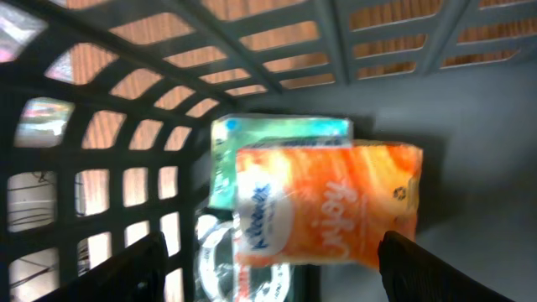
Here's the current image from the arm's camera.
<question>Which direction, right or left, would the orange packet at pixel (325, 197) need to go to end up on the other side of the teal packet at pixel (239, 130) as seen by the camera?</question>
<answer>left</answer>
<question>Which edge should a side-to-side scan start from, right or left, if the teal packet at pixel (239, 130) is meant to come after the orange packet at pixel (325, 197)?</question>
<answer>right</answer>
